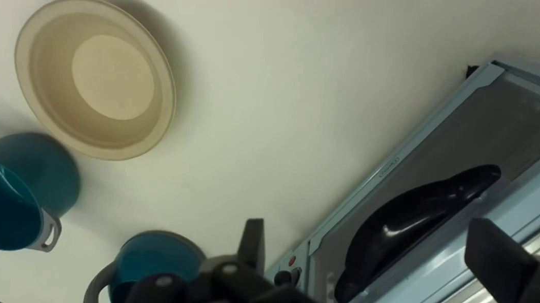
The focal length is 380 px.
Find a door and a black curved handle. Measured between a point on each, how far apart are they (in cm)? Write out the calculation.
Door: at (519, 117), depth ≈ 24.8 cm
Black curved handle: at (411, 222), depth ≈ 23.6 cm
Offset in the image plane ≈ 10.1 cm
Depth offset = 24.8 - 23.6 = 1.2 cm
Distance = √(offset in the image plane² + depth offset²) = √(10.1² + 1.2²) = 10.2 cm
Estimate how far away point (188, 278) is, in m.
0.460
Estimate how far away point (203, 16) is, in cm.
36.7
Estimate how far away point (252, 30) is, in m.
0.369
